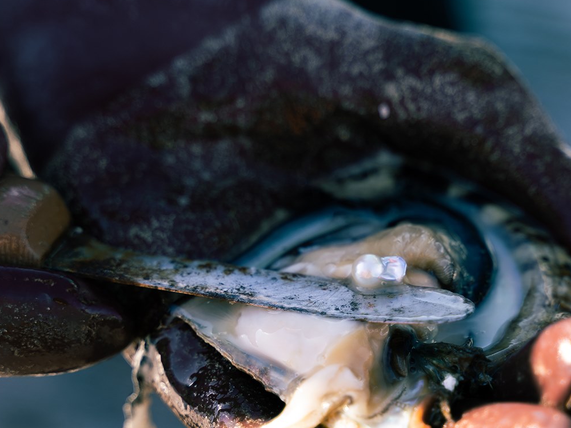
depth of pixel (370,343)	0.171 m.
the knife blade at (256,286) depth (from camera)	0.185 m.
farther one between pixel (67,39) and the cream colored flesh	Pixel (67,39).
